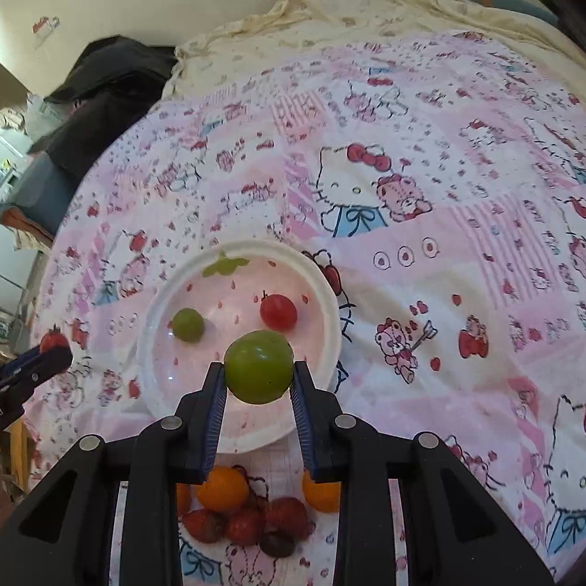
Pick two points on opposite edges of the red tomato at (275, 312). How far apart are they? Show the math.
Actual size: about 3.1 cm
Edge pixels: (260, 312), (297, 312)
Size in the image = 297 - 260 = 37 px
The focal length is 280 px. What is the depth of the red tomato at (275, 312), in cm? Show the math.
Distance from the camera = focal length * actual size / size in the image = 280 * 3.1 / 37 = 23.5 cm
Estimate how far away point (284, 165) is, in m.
0.31
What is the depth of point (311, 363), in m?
0.22
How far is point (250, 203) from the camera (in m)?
0.31
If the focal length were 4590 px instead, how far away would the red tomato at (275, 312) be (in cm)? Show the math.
Distance from the camera = focal length * actual size / size in the image = 4590 * 3.1 / 37 = 384.6 cm
